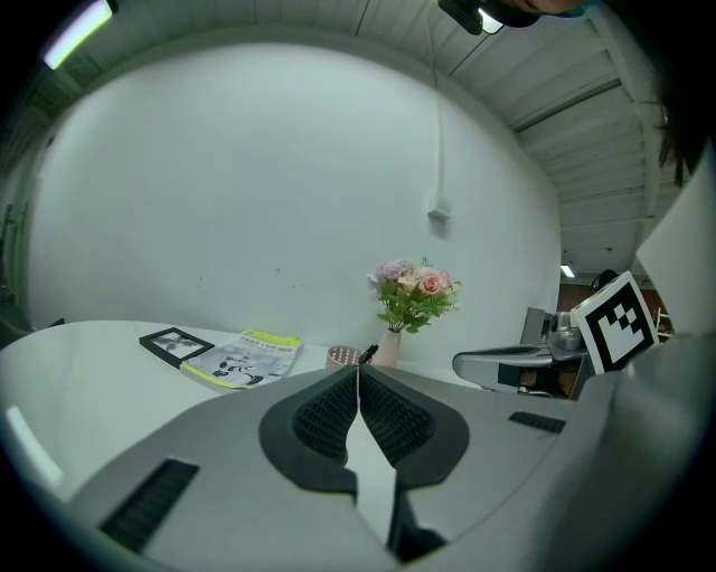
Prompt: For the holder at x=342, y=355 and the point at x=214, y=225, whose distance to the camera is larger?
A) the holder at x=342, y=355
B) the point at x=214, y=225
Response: B) the point at x=214, y=225

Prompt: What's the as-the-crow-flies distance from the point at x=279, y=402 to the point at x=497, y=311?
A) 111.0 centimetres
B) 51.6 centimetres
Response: A) 111.0 centimetres

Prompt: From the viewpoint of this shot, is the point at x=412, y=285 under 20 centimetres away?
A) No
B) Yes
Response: A) No

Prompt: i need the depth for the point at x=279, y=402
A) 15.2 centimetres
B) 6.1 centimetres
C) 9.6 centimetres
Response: B) 6.1 centimetres

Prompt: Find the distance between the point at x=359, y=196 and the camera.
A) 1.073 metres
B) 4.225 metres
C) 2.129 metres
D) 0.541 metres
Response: D) 0.541 metres

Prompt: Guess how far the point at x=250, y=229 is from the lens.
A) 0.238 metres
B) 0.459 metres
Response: B) 0.459 metres

